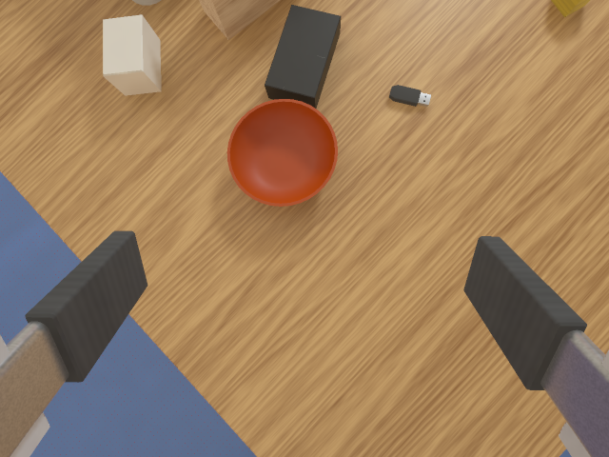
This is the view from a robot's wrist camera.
Query: What move in the plane normal to the approach direction makes the tool tip face the USB stick at (409, 96) head-on (centimeters)? Return JSON. Count left and down as positive.
Result: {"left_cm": -11.1, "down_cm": -1.0}
Query: What move in the plane normal to the approach direction makes the tool tip face the box at (304, 55) head-on (centimeters)? Return JSON. Positive means left and down.
Result: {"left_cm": 0.5, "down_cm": -4.9}
Query: What move in the plane normal to the approach direction makes the tool tip face the block at (131, 55) head-on (centimeters)? Return JSON. Positive means left and down.
Result: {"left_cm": 18.7, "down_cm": -4.9}
Query: What move in the plane normal to the approach direction makes the tool tip face pixel (504, 441) head-on (centimeters)? Return JSON. Count left and down as positive.
Result: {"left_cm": -19.3, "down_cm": 28.0}
Query: What is the Euclidean distance from the gripper fingertips to the bowl at (282, 152) (centimeters)? Return JSON.
Result: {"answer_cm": 29.1}
Query: Pixel (235, 155) is on the left or the right of the end effector? Return JSON.
Result: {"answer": "left"}
Query: Tell the distance of the fingers tips to pixel (309, 222). In centimeters, please. Return JSON.
Result: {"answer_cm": 26.8}
